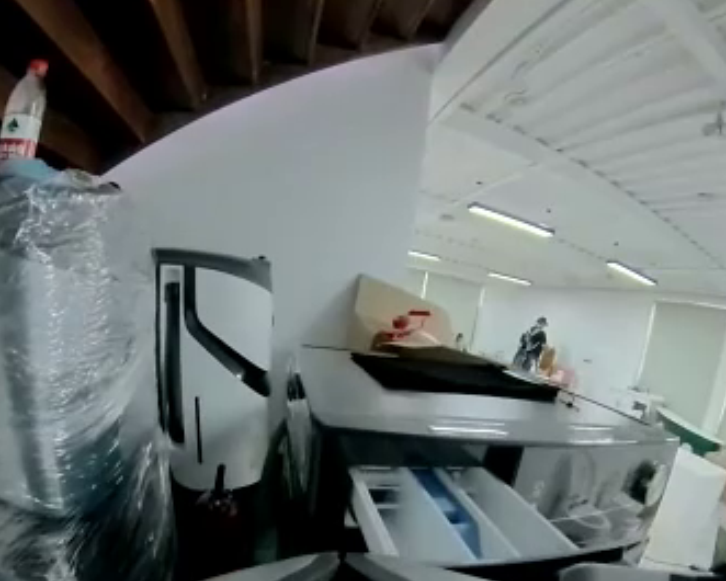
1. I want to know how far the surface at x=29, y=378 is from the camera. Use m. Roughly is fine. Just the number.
0.23
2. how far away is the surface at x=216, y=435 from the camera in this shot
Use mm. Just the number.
987
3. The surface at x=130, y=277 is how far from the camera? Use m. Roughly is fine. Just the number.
0.44
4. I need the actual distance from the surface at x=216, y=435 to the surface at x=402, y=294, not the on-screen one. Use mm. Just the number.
1166
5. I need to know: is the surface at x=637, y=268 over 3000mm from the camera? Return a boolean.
True
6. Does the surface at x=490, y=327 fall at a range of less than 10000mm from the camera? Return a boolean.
True
